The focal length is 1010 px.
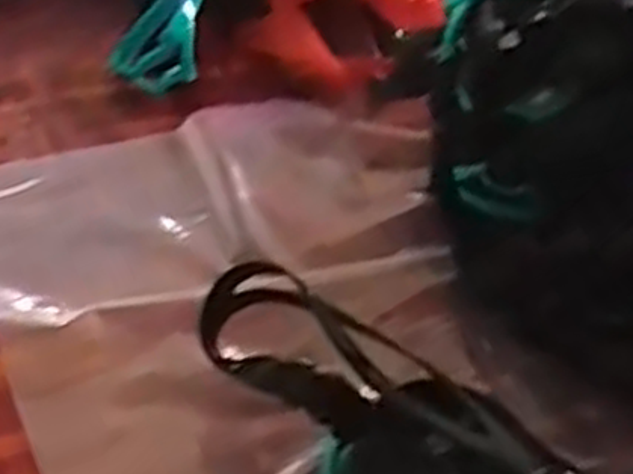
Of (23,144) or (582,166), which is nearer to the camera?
(582,166)

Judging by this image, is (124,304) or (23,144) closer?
(124,304)

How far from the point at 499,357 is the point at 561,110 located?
15.0 cm

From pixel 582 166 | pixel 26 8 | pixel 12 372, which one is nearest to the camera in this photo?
pixel 12 372

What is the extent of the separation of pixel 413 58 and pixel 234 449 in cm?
30.3

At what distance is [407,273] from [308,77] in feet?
0.622

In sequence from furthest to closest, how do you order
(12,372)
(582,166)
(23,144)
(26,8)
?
(26,8) > (23,144) > (582,166) > (12,372)

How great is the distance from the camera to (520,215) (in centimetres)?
62.4

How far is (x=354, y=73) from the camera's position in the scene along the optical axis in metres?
0.734

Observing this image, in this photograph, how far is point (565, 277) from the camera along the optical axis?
59.9 cm

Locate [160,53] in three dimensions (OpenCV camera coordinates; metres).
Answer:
(-0.109, -0.129, 0.699)

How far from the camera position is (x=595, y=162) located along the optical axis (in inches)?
23.84

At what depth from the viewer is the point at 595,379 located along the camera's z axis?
22.61 inches

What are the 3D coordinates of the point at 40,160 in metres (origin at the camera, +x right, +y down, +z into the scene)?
(-0.186, -0.051, 0.666)

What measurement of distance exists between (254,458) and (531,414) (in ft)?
0.513

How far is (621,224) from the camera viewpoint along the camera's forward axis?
594 millimetres

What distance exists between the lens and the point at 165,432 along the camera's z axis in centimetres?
54.4

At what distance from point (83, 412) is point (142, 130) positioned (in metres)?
0.230

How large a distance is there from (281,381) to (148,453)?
9.3 centimetres

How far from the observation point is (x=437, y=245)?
628 mm

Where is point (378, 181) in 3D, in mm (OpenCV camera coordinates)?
(41, -37, 685)

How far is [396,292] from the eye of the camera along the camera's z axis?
0.609m
